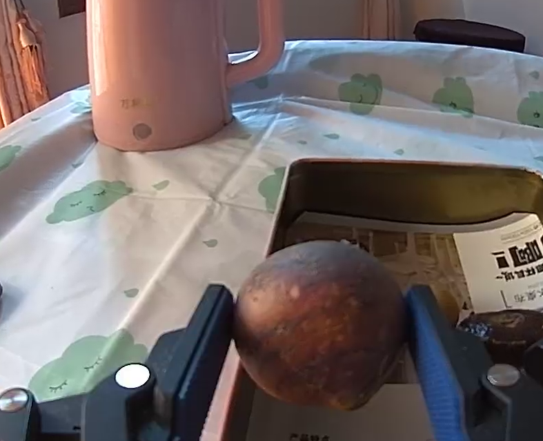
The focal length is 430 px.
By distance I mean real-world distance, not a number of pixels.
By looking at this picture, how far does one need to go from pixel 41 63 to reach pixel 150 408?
35.88 inches

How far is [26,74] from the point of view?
75.5cm

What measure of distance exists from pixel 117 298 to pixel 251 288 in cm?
13.1

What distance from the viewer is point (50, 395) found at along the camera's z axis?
161mm

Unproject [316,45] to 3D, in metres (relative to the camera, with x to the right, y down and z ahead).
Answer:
(0.048, -0.197, 0.445)

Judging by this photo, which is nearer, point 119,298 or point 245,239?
point 119,298

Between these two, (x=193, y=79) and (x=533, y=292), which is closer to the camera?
(x=533, y=292)

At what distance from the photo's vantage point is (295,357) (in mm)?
99

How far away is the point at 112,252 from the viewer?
0.246 meters

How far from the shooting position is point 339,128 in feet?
1.217

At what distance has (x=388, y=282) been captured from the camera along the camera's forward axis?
107 millimetres

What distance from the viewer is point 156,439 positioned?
70 millimetres

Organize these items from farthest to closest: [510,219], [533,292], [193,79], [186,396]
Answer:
[193,79], [510,219], [533,292], [186,396]

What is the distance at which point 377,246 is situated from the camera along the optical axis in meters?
0.237

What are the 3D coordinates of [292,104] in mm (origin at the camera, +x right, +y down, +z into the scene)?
(20, -114, 405)

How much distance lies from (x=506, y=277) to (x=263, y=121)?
10.69 inches

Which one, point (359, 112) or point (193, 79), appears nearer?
point (193, 79)

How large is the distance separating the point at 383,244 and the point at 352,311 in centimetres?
14.5

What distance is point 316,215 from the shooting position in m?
0.253

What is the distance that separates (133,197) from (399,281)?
19.6 cm

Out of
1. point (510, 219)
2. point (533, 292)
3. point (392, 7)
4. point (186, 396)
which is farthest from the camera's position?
point (392, 7)

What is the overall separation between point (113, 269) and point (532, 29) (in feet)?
8.534

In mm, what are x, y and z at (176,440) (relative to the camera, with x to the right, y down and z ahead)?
(-19, 42, 71)
